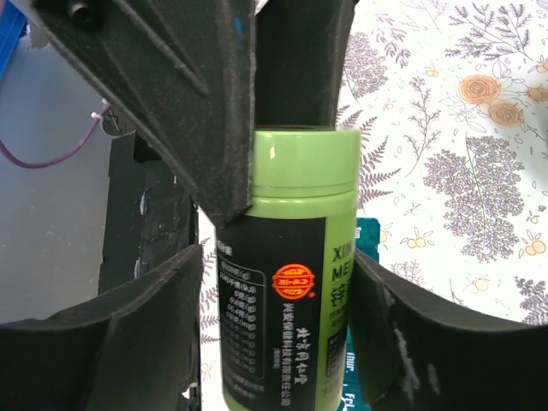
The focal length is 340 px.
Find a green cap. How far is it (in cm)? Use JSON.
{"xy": [311, 162], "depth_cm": 9.2}
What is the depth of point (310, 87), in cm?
11.6
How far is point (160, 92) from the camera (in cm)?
9.2
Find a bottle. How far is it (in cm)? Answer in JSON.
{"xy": [286, 254], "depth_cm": 9.7}
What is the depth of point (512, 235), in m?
0.30
